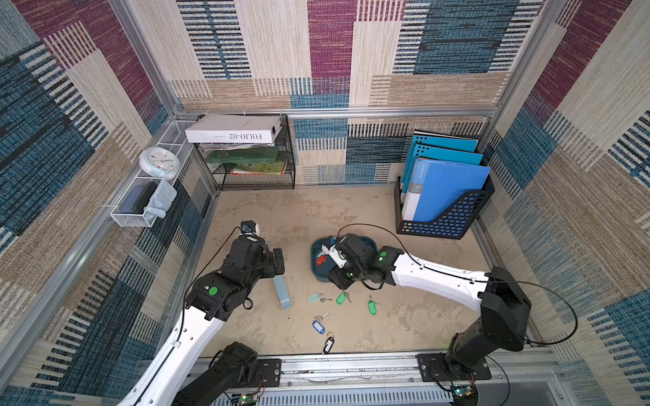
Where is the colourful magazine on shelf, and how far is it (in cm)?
(261, 167), 102.2 cm
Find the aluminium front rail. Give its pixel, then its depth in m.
(520, 377), 0.735 m
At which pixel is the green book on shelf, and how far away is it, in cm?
(263, 154), 102.6 cm
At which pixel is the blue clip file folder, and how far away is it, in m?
(436, 185), 0.891 m
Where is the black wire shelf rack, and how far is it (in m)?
(233, 166), 1.043 m
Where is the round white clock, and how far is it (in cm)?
(159, 161), 76.3 cm
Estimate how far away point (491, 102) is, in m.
0.956
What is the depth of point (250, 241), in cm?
53.2
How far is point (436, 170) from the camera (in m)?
0.877
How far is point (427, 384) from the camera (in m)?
0.736
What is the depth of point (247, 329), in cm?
83.5
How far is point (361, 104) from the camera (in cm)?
95.6
